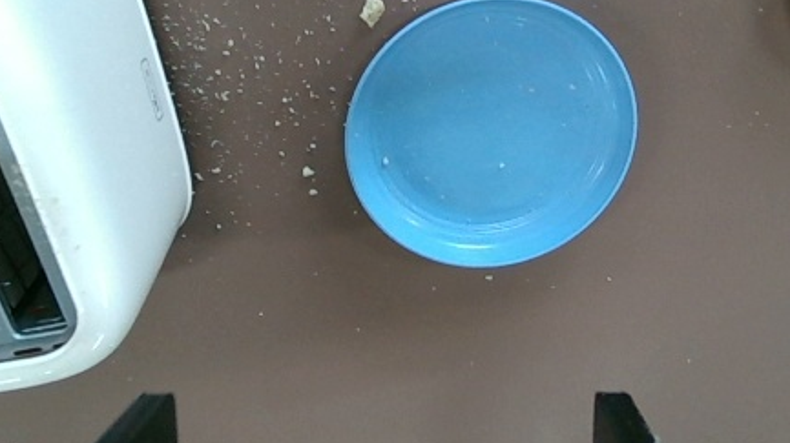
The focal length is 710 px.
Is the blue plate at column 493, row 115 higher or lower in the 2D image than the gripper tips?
In the 2D image, the blue plate at column 493, row 115 appears higher than the gripper tips.
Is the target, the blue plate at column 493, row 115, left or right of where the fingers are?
Going by the photo, right.
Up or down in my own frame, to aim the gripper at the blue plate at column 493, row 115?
You'd move up.
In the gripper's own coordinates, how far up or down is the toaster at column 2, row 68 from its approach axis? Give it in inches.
It's 3.2 inches up in the gripper's frame.
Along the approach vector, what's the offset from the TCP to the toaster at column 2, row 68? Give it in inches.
I'd say 5.0 inches.
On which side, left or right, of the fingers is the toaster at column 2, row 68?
Left.
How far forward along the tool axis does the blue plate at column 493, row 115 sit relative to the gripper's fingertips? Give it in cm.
Approx. 32.8 centimeters.
